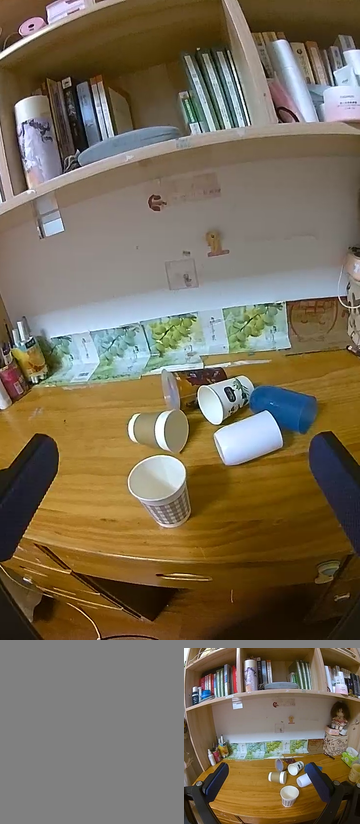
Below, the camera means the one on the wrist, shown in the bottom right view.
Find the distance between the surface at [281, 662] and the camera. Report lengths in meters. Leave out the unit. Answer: 0.519
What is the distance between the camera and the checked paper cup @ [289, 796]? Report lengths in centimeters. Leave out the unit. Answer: 31.6
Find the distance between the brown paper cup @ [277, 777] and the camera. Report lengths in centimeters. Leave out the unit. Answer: 42.5
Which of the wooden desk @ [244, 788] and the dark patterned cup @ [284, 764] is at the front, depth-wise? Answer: wooden desk
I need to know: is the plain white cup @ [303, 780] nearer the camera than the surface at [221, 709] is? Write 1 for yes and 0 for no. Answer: 1
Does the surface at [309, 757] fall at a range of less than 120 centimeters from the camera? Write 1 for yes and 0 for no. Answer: 1
